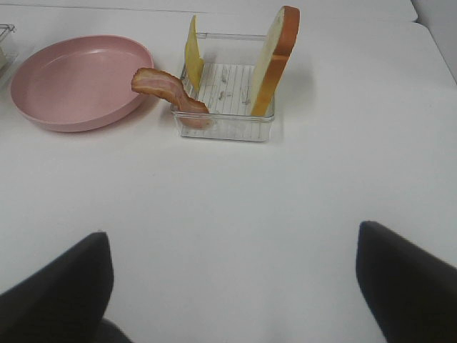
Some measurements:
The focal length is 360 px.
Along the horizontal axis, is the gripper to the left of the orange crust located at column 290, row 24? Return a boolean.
true
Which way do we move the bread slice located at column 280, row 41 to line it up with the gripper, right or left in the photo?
left
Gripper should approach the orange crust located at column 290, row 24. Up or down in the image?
up
